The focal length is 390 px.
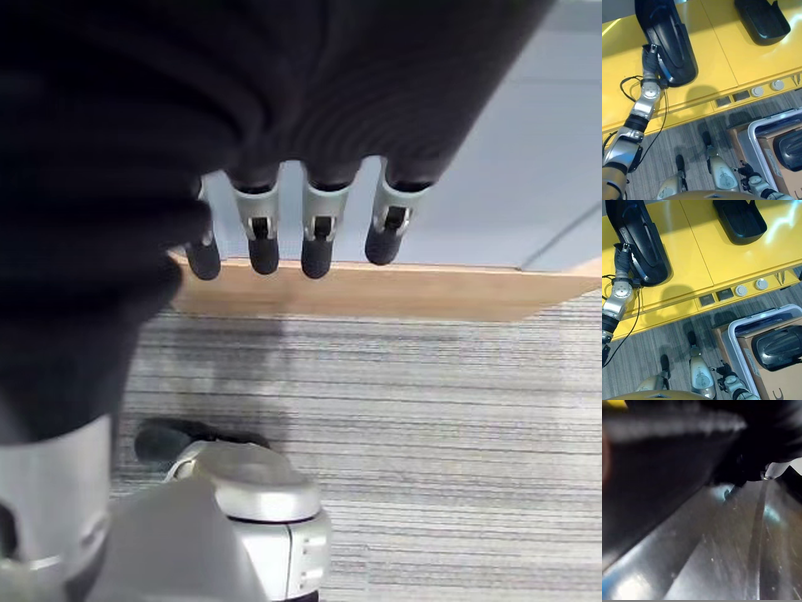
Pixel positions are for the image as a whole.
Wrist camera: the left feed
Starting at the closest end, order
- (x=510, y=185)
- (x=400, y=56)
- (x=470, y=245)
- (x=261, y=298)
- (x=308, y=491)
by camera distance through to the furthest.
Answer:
(x=400, y=56) < (x=510, y=185) < (x=308, y=491) < (x=470, y=245) < (x=261, y=298)

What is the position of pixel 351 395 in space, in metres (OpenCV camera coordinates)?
(0.069, 0.131, 0.552)

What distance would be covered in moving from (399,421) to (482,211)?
345 millimetres

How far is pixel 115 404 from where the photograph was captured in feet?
0.230

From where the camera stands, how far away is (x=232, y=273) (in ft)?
1.457

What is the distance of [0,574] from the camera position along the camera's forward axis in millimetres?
79

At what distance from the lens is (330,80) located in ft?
0.235

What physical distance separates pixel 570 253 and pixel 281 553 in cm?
32.6

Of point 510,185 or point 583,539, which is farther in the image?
point 583,539

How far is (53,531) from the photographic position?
0.075 metres

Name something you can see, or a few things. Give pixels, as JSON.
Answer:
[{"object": "wooden skirting", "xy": [405, 290]}]

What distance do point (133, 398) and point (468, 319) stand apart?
0.478 metres

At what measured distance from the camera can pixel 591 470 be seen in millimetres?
568

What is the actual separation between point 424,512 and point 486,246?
0.373m

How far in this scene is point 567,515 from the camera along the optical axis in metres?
0.554

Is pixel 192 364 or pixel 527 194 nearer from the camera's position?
pixel 527 194

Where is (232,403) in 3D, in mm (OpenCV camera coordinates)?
(-95, 142, 534)

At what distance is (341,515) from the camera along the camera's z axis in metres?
0.521
